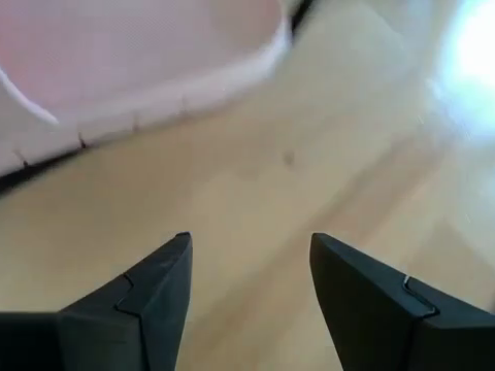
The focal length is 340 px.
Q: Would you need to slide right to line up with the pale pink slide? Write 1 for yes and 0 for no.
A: 0
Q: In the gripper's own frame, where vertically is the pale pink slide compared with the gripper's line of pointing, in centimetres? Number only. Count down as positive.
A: -5.1
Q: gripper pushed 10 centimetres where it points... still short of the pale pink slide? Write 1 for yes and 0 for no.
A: 0
